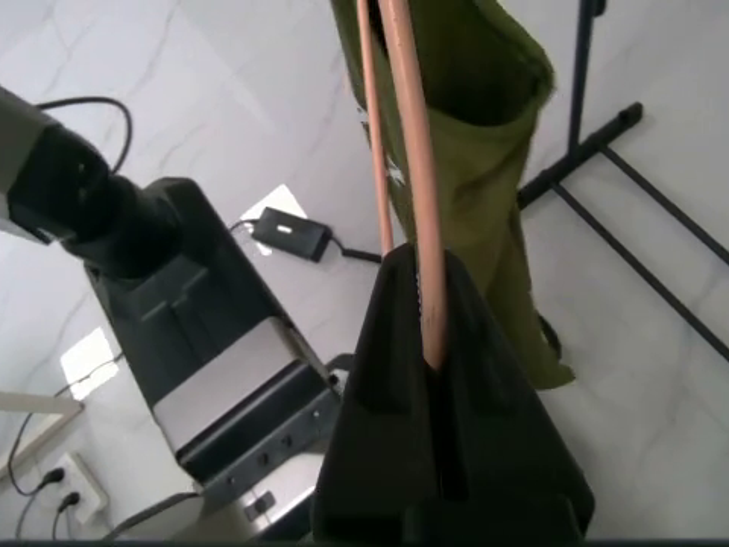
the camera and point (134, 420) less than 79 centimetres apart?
no

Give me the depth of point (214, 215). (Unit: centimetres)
around 51.5 centimetres

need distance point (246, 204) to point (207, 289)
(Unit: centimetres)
around 98.9 centimetres

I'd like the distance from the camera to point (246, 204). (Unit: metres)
around 1.426 metres

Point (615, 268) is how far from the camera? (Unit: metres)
around 1.059 metres

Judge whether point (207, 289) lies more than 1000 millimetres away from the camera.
no

